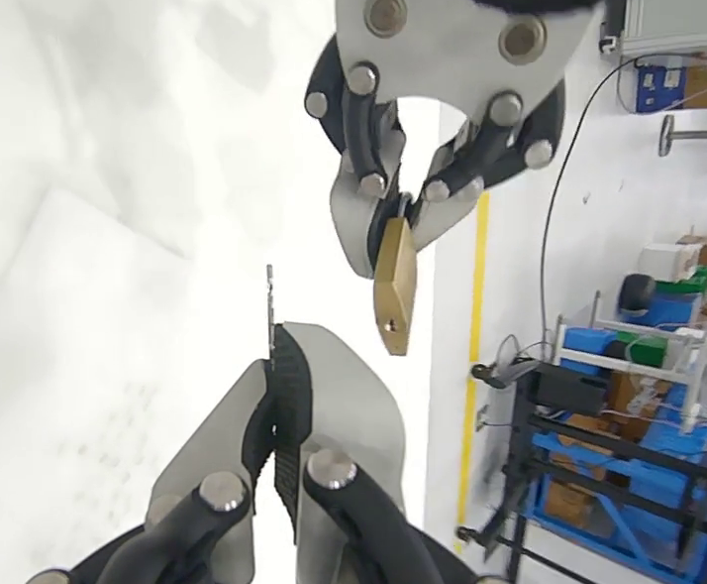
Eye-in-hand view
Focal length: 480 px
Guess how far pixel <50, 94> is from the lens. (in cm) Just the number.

23.8

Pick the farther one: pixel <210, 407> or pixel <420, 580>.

pixel <210, 407>

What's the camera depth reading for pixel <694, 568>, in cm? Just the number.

236.7

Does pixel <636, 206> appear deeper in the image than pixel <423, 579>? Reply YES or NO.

YES.

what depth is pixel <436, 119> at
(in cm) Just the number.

50.8

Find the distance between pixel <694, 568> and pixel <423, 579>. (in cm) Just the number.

312.7

